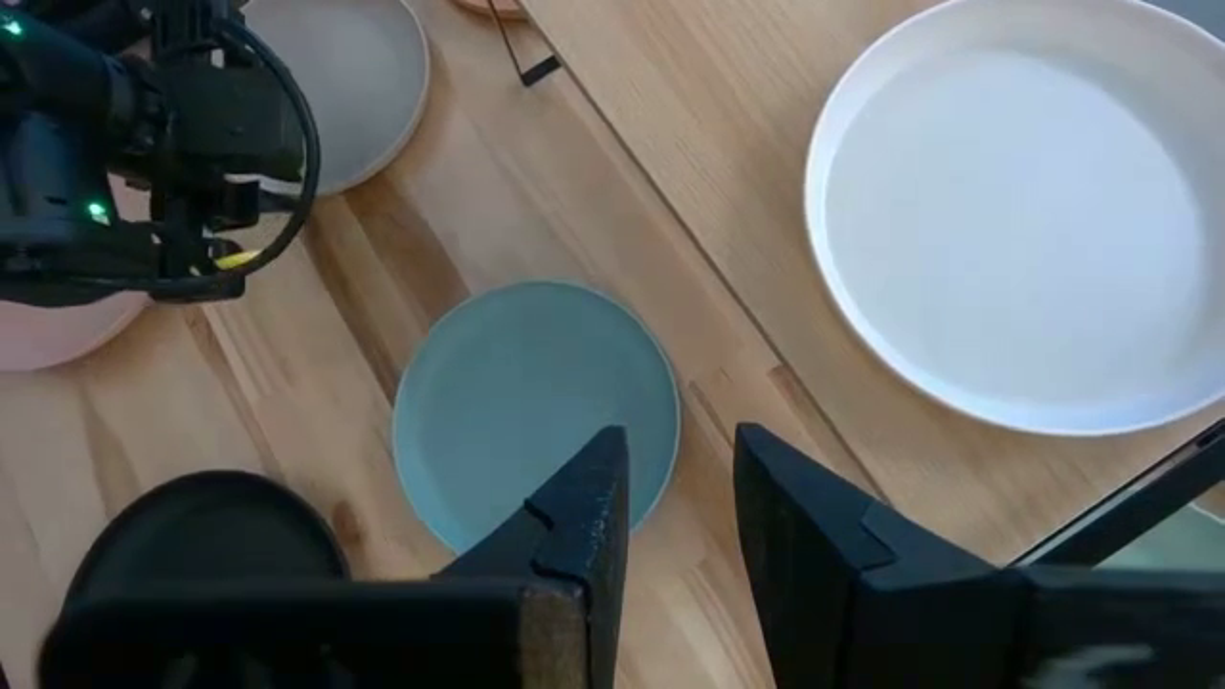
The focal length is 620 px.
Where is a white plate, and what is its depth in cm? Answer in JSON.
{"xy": [1015, 184], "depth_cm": 25.8}
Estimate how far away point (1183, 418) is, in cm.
21.3
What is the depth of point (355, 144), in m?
0.472
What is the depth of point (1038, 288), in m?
0.249
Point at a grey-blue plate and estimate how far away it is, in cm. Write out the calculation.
Pixel: (538, 366)
Edges: (393, 433), (674, 389)
Size in pixels = √((674 - 393)² + (433 - 389)²) = 284 px
True size ≈ 18.7 cm
Distance = focal length · true size / size in pixels = 620 · 18.7 / 284 = 40.8 cm
